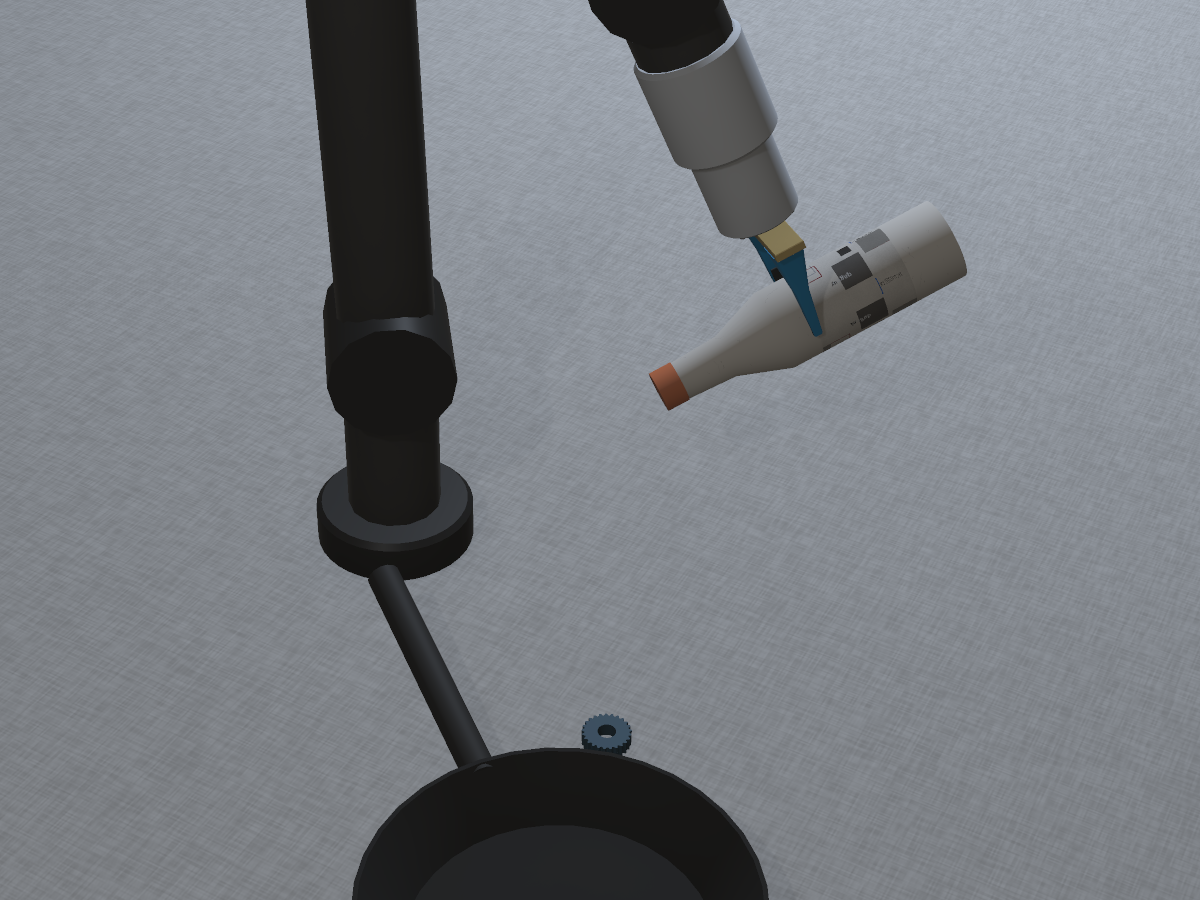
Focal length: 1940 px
far object the spot at (459, 717) vs the spot at (1044, 258)	the spot at (1044, 258)
far object the spot at (658, 159) vs the spot at (350, 567)	the spot at (658, 159)
far object the bottle at (838, 299) vs the spot at (435, 259)	the spot at (435, 259)
depth to the gear at (607, 728)	1.28 m
the spot at (230, 435) camera range	1.54 m
depth reading for the spot at (454, 499)	1.42 m
distance between the spot at (454, 499) and the bottle at (838, 299)	0.32 m
point-to-point distance the gear at (607, 728)–the spot at (459, 717)	0.11 m
